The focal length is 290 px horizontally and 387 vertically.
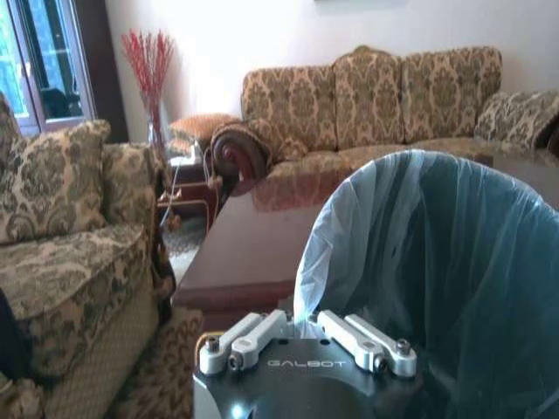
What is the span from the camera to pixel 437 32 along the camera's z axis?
2.409 metres

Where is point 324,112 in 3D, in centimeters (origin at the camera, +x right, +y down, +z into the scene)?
(33.8, -59.2, 225.9)

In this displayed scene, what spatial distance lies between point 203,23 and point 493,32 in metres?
2.492

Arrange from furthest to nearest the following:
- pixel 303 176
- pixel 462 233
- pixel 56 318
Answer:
1. pixel 303 176
2. pixel 56 318
3. pixel 462 233

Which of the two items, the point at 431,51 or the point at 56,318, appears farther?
the point at 431,51

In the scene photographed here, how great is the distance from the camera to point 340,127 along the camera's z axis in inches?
89.33

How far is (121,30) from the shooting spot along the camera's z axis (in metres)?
2.495

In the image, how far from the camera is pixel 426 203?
0.834 ft

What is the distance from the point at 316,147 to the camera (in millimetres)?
2262

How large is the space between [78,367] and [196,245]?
1.255 meters

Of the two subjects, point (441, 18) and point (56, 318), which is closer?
point (56, 318)

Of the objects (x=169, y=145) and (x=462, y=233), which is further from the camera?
(x=169, y=145)

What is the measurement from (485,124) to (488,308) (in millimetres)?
2351

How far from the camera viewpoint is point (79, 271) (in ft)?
2.832

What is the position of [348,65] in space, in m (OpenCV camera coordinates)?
(0.533, -0.874, 2.255)

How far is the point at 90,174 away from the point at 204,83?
1.571 meters

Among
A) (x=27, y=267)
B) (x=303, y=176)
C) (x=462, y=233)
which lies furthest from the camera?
(x=303, y=176)

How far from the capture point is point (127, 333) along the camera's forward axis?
1090 mm

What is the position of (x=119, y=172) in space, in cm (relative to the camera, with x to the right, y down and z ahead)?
(-72.7, -12.9, 126.2)

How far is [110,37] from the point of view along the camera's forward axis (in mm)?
2483

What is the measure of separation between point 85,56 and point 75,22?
176 mm

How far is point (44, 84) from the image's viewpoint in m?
2.230

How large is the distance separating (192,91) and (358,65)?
146.2 cm
